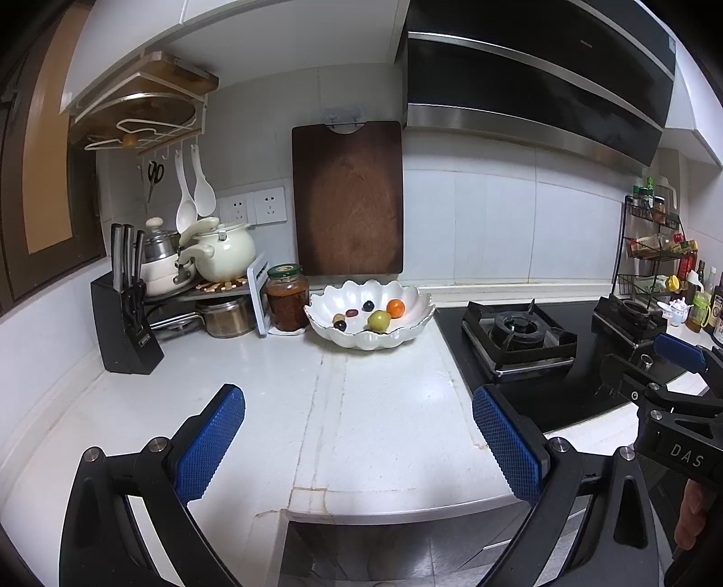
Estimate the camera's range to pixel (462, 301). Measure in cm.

~75 centimeters

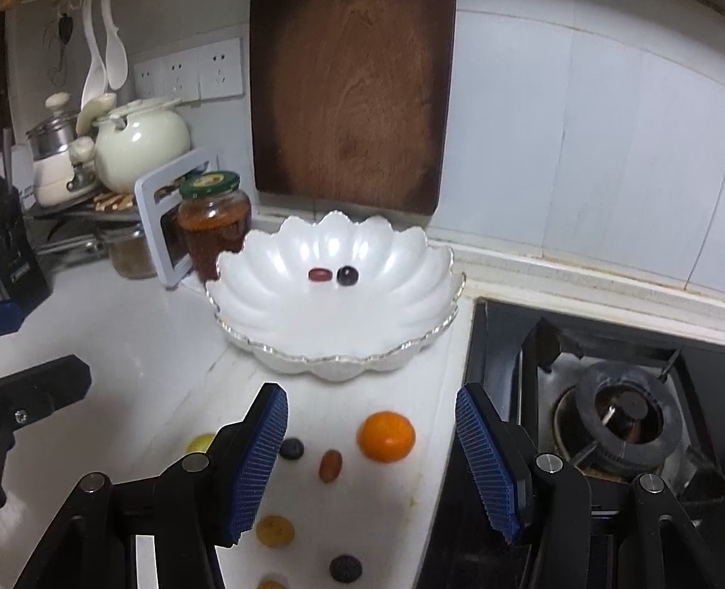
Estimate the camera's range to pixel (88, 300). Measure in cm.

~47 centimeters

